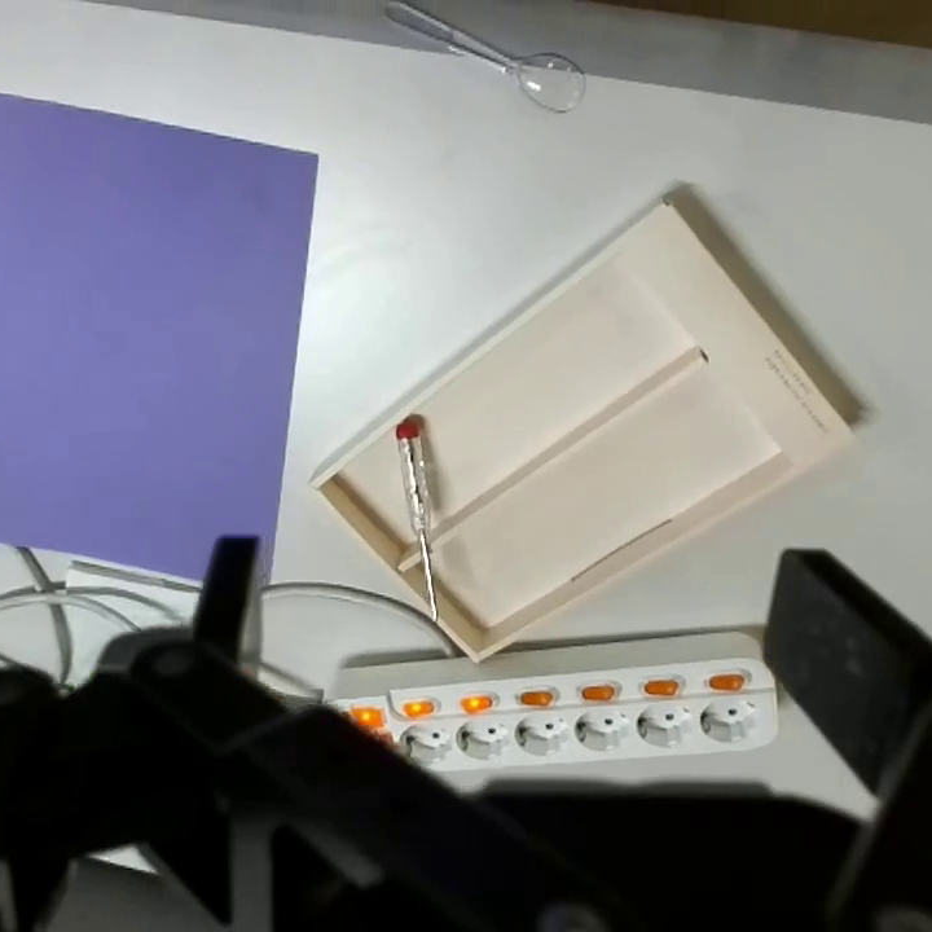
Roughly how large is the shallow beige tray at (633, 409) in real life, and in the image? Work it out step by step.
Physical size ≈ 28.4 cm
Edges: (397, 570), (761, 317)
Size in pixels = √((761 − 397)² + (570 − 317)²) = 443 px
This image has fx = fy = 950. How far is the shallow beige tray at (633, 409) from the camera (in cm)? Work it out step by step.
Depth = focal length × physical size / size in pixels = 950 × 28.4 / 443 = 60.9 cm
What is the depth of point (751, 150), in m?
0.53
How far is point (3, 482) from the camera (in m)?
0.72
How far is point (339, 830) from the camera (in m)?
0.08
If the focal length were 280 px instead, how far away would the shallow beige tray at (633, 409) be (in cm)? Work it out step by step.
Depth = focal length × physical size / size in pixels = 280 × 28.4 / 443 = 18.0 cm
